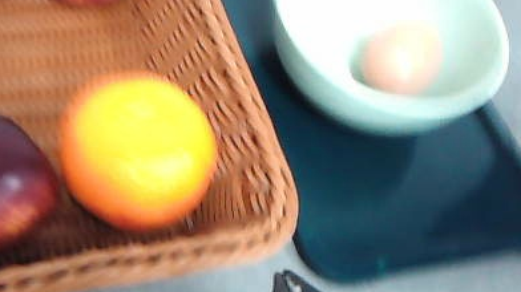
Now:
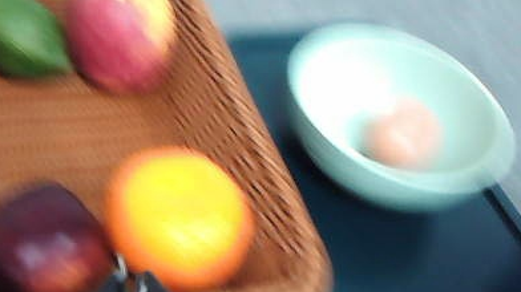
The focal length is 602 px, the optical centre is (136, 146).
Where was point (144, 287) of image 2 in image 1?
on the gripper
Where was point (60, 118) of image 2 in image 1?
[13, 33]
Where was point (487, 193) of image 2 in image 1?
[478, 110]
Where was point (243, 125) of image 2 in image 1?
[213, 40]
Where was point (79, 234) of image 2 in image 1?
[24, 173]
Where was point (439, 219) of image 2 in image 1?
[423, 140]
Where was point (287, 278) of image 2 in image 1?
[249, 210]
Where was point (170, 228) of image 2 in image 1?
[126, 164]
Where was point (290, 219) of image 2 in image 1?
[256, 146]
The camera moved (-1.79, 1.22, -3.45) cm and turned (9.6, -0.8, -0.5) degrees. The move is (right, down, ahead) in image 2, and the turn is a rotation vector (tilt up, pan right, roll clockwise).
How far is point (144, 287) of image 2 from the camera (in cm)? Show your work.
Match in image 1: it moves with the camera, so can't triangulate
Estimated depth ≈ 11.8 cm
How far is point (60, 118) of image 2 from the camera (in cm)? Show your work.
Match in image 1: (13, 33)
Lens distortion: small
With the camera's turn undone = (13, 33) rotated by (-9.6, 0.8, 0.5) degrees = (24, 134)
Shift in x = 24 - 60 = -36 px
Pixels from centre = 24 - 136 = -112 px
Depth = (focal length · move right - pixels from centre · move ahead) / shift = (602 · (-1.79) - (-112) · (-3.45)) / (-36) = (-1077.58 - 386.4) / (-36) = -1463.98 / (-36) = 40.7 cm
